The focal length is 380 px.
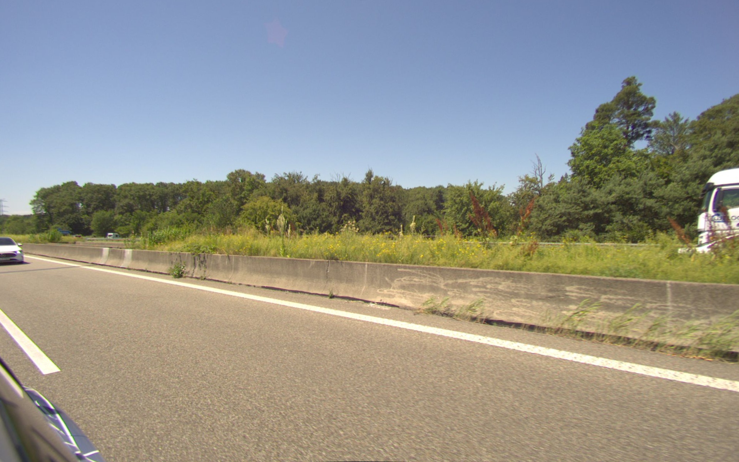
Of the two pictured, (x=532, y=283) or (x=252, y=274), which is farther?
(x=252, y=274)

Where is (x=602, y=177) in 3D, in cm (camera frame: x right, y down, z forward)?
(2531, -537, 4074)

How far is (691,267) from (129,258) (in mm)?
18344

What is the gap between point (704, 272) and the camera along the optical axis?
16.0ft

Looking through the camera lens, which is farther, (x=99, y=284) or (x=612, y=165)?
(x=612, y=165)

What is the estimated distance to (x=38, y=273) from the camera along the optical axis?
15.4 metres

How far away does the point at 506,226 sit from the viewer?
114 feet

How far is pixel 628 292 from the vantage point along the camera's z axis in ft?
16.8

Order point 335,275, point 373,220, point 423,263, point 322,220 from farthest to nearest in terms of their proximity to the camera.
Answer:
point 373,220 → point 322,220 → point 335,275 → point 423,263

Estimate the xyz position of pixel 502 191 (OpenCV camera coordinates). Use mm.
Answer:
(12024, -3188, 33383)

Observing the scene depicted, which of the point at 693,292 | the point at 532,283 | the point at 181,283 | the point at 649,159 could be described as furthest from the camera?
the point at 649,159

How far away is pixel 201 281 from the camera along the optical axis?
11.8m

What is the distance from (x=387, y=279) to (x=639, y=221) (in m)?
34.1

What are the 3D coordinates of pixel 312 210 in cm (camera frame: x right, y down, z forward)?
(-889, -324, 6702)

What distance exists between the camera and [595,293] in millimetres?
5384

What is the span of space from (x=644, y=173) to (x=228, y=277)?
44.2 meters

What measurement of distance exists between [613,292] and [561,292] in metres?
0.64

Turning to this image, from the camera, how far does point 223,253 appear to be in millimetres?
11930

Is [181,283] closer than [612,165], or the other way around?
[181,283]

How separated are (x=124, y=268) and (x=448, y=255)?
1525cm

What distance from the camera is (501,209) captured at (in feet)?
107

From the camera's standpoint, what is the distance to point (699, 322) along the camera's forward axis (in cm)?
460

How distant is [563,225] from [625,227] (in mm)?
5365
